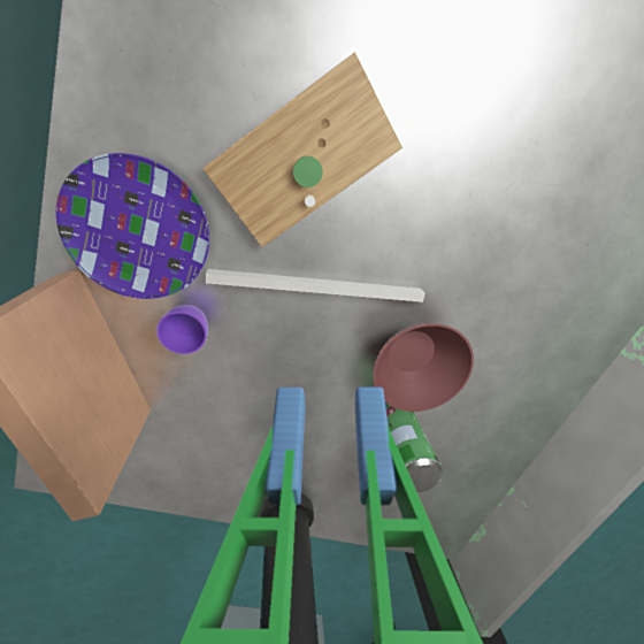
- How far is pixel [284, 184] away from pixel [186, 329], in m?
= 0.211
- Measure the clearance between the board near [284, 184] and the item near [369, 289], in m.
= 0.036
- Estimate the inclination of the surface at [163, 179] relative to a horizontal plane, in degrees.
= 19
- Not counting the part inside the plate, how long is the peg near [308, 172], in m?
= 0.012
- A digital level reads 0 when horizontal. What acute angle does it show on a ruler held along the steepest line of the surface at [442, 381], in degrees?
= 56
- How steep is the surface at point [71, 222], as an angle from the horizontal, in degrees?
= 20
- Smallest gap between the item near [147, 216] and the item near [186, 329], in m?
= 0.015
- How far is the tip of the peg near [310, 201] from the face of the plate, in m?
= 0.012
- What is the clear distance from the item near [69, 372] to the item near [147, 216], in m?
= 0.008
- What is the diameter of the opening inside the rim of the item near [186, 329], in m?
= 0.050
